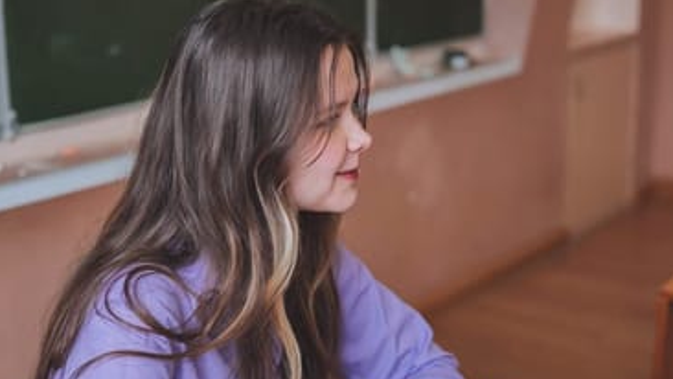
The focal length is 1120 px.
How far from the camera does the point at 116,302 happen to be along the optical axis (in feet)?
3.90

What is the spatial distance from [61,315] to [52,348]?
0.14 ft

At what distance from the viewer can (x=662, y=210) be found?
552 centimetres

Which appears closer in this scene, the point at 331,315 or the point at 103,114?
the point at 331,315

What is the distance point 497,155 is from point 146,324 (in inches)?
129

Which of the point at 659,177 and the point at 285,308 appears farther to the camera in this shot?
the point at 659,177

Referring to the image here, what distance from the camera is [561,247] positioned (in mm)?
4885

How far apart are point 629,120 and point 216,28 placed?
14.5 ft

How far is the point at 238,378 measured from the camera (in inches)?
50.6

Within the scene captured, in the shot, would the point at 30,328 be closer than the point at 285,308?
No

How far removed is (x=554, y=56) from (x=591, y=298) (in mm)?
1022

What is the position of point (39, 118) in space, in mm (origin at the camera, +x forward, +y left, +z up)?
(2442, 650, 155)

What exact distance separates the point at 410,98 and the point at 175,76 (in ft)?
7.55

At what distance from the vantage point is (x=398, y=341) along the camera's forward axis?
1.58 metres

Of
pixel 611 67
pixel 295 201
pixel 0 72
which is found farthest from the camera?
pixel 611 67

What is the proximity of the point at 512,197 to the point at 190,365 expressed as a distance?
338cm

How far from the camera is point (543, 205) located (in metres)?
4.75

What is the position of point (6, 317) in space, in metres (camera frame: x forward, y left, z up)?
(2.39, 0.71, -0.28)

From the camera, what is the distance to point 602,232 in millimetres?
5133

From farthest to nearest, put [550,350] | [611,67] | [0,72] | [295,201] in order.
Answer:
[611,67]
[550,350]
[0,72]
[295,201]

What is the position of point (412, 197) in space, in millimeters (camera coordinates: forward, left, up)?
(3826, -259, -28)

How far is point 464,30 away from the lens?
4112mm

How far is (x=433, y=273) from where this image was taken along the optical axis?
405 cm
